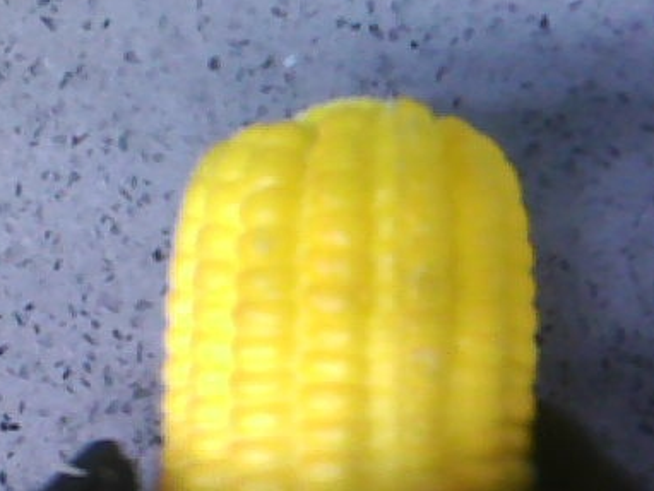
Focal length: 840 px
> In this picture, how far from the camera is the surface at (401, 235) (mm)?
About 102 mm from the camera.
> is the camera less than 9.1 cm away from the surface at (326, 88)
No
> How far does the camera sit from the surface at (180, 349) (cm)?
Looks like 10.9 cm.
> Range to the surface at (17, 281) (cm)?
The surface at (17, 281) sits about 14.6 cm away.
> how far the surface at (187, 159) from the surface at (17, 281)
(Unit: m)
Somewhere around 0.036 m.
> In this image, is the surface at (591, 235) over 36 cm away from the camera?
No
